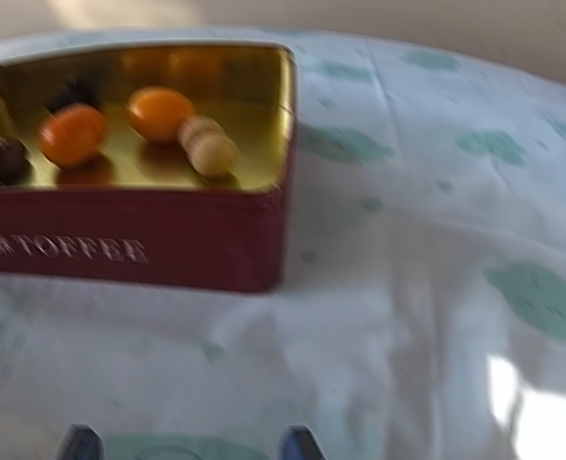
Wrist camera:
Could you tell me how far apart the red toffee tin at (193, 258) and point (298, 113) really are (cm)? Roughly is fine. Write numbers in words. Eighteen centimetres.
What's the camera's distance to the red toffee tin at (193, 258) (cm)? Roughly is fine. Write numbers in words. Eighteen centimetres.
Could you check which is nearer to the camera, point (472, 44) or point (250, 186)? Point (250, 186).
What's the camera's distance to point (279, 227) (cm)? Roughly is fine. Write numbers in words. Seventeen centimetres.
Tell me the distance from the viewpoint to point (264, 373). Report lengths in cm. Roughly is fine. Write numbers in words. Sixteen centimetres.
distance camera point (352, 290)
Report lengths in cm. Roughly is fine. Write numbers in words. Nineteen centimetres.
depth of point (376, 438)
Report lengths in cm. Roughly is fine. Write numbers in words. Fourteen centimetres.
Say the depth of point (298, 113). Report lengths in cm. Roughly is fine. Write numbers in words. Thirty-two centimetres.
